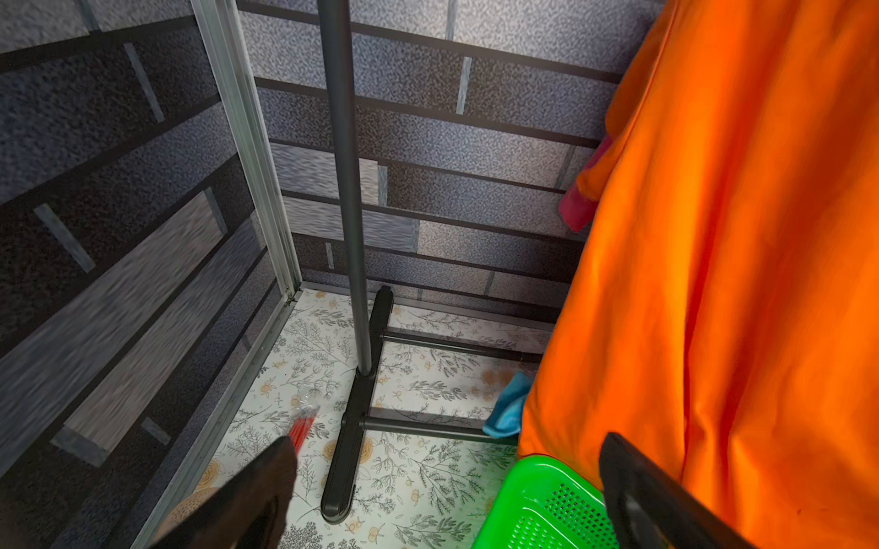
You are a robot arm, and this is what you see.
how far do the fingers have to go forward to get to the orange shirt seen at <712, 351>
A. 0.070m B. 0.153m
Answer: B. 0.153m
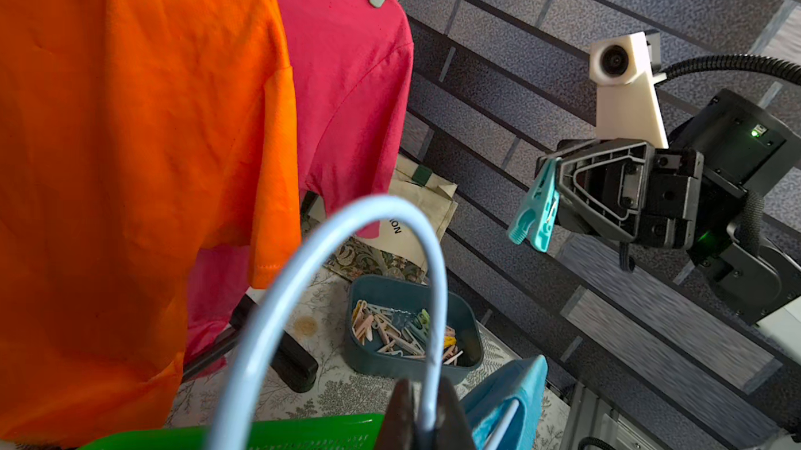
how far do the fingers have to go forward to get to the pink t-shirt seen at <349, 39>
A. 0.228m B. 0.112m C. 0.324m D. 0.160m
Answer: C. 0.324m
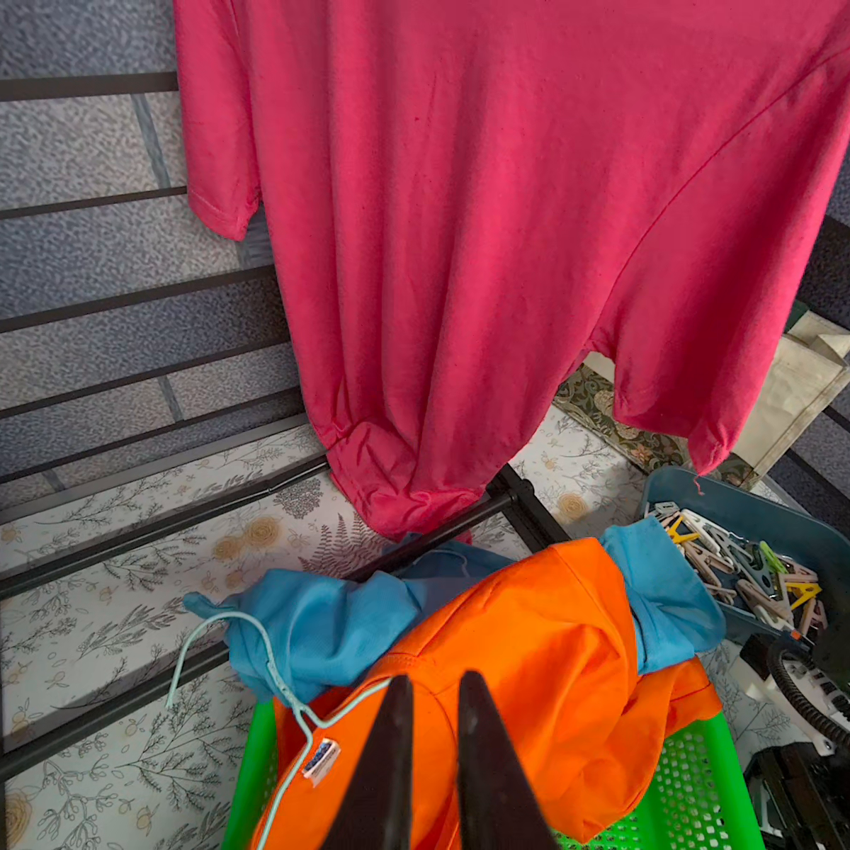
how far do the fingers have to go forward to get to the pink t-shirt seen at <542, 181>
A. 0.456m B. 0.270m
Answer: B. 0.270m
